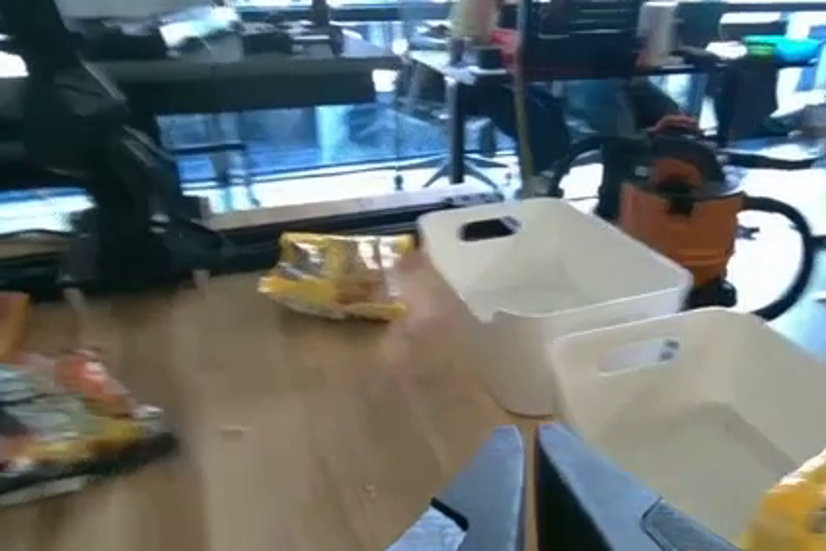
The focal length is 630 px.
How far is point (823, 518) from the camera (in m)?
0.208
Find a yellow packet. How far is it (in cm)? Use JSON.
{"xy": [332, 277], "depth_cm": 53.0}
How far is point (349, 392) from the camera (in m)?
0.449
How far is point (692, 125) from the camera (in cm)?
237.3
